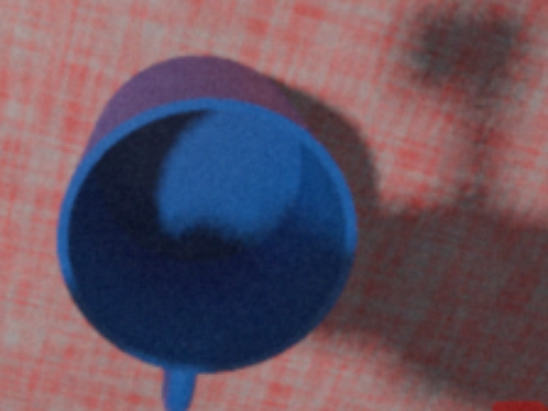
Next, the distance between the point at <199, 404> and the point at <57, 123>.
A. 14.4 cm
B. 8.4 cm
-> A
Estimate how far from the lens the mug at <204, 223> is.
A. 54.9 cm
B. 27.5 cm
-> B
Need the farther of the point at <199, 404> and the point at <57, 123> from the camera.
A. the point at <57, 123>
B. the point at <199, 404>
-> B
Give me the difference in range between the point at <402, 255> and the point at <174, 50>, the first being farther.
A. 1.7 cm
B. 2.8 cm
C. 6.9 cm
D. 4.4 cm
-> D
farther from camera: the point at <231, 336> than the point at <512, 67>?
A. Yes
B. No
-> B
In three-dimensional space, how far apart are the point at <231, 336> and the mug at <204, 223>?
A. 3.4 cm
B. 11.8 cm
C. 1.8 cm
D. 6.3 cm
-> D
